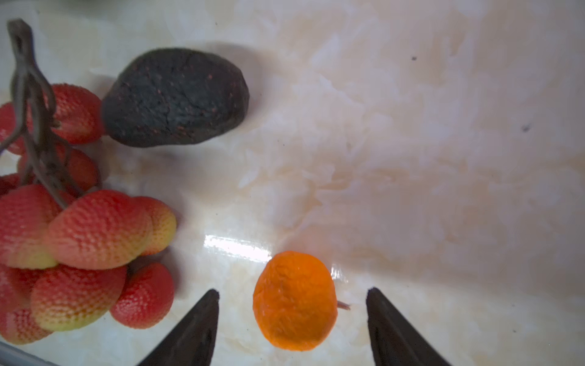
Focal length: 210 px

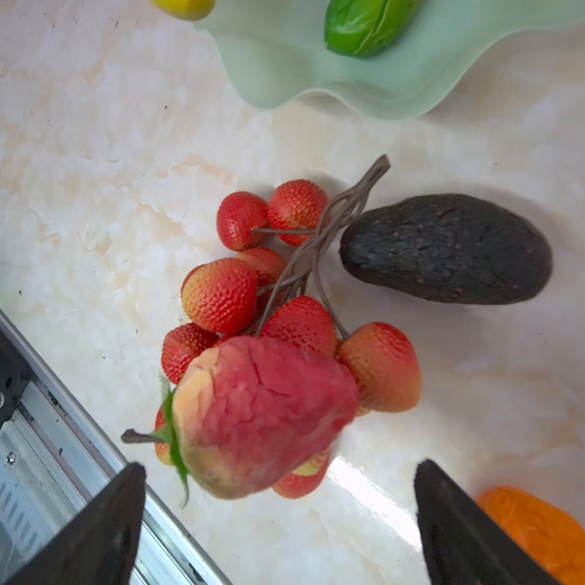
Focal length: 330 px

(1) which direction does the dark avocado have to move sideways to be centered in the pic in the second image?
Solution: Left
